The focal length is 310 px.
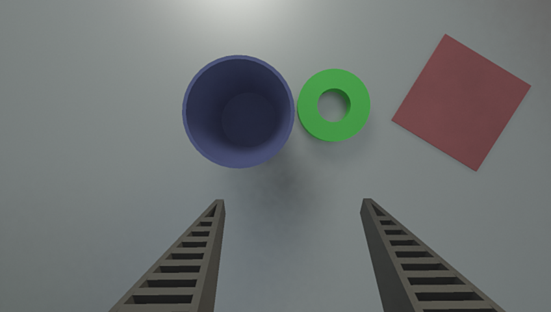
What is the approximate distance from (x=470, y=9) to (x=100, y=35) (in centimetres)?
37.3

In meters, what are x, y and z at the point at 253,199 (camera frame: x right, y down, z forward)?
(-0.022, 0.044, 0.315)

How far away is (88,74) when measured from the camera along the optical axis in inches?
12.38

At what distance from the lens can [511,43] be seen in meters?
0.304

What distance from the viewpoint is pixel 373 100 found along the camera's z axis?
309 mm

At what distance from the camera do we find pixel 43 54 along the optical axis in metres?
0.315

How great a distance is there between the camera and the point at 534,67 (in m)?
0.304

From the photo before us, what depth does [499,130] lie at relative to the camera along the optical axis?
0.999 ft

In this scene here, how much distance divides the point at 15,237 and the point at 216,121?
0.248 m

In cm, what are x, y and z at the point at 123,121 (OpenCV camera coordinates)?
(-15.6, -3.6, 31.5)

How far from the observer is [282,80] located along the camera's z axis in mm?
233

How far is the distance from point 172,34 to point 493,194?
363mm

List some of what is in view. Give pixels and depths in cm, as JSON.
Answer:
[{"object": "tile", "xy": [461, 103], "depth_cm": 30.4}, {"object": "cup", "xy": [238, 111], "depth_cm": 30.8}]

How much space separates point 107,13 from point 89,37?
0.030 m

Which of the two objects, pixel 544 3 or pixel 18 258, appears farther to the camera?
pixel 18 258

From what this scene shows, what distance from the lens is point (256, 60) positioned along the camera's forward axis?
0.233m
